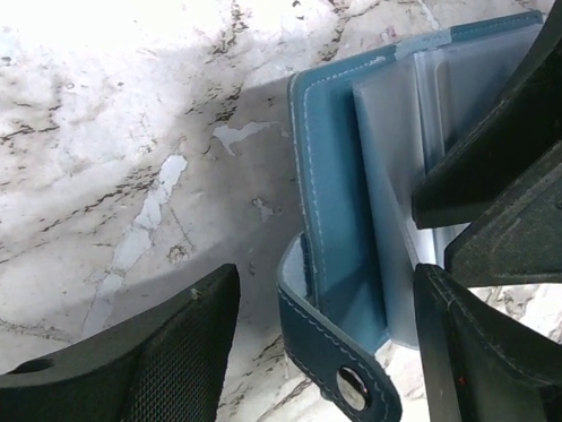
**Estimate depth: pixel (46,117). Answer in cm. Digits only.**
12.8

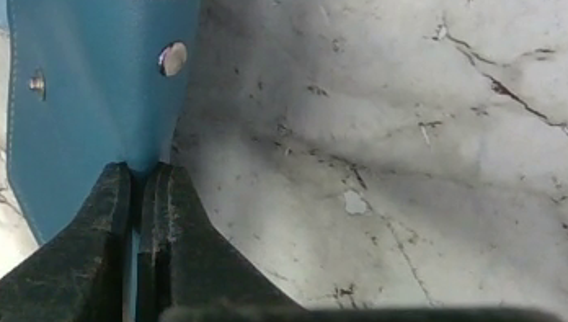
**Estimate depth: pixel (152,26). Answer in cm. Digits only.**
12.0

